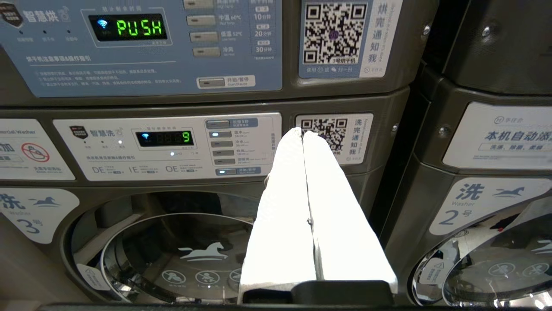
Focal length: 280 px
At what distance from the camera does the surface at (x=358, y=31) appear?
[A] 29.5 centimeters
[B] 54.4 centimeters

A

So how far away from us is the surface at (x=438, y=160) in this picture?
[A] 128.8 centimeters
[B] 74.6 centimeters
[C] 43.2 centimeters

C

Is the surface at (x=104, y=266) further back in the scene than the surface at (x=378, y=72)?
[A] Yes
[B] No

A

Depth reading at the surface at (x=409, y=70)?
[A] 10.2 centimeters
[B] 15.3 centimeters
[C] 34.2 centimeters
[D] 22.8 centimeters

C

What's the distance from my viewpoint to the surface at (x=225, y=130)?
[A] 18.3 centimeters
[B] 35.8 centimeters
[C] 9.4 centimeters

B

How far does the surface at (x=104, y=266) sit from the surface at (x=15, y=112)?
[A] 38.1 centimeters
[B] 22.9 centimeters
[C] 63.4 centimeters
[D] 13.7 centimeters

A

